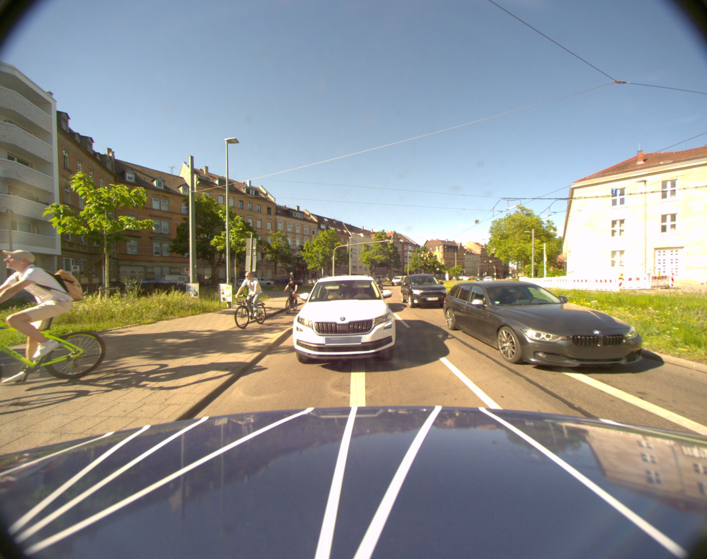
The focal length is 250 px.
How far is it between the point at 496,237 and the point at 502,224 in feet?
13.2

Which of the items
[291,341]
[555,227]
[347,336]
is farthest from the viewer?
[555,227]

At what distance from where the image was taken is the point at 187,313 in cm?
1030

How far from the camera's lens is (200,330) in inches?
314

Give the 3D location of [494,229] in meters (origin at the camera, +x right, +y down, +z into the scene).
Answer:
(33.07, -12.35, 58.89)

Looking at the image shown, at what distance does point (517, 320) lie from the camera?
4.37m

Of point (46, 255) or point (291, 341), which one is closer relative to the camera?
point (291, 341)

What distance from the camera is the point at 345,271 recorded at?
248 feet

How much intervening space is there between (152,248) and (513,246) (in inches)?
2646

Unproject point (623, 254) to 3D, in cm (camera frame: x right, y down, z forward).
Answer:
(3085, -322, 2852)

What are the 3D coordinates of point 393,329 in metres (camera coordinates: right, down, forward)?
(0.68, 0.84, 4.40)

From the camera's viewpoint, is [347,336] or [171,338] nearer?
[347,336]

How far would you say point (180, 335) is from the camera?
7.22m

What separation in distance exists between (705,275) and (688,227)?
5040 mm

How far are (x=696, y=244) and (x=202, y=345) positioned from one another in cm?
4276

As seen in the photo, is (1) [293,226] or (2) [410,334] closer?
(2) [410,334]

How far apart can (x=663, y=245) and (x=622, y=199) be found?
813cm

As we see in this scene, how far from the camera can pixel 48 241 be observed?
2252cm

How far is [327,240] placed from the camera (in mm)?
44551

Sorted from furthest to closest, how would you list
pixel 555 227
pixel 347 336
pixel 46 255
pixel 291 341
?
pixel 555 227 > pixel 46 255 > pixel 291 341 > pixel 347 336

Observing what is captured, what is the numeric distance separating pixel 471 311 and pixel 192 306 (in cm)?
1088

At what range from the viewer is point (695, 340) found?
505cm

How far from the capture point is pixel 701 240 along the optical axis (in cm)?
2472
